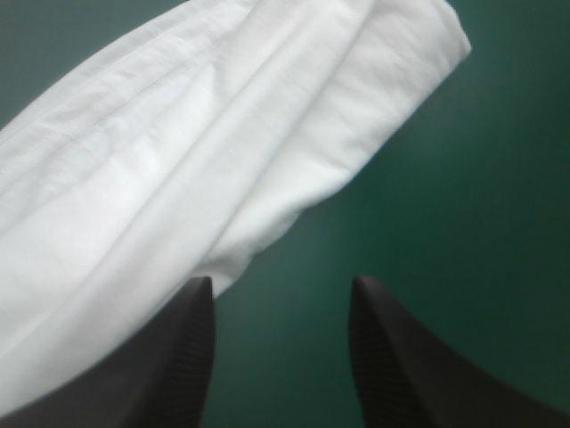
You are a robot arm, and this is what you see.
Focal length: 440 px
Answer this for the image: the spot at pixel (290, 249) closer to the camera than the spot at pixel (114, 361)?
no
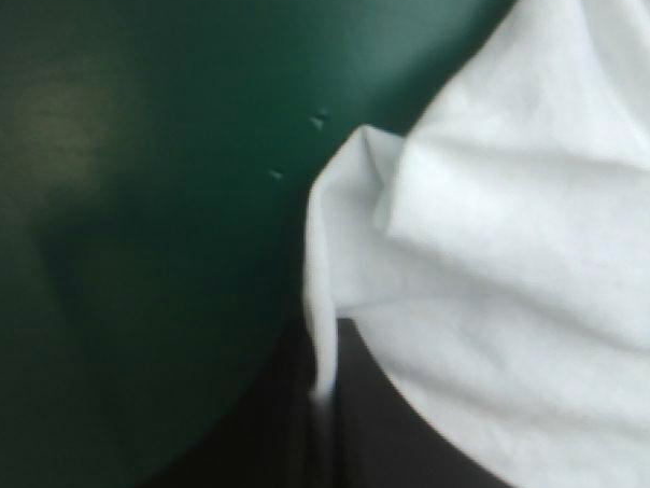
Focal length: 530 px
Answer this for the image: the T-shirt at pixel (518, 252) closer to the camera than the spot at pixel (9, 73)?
no
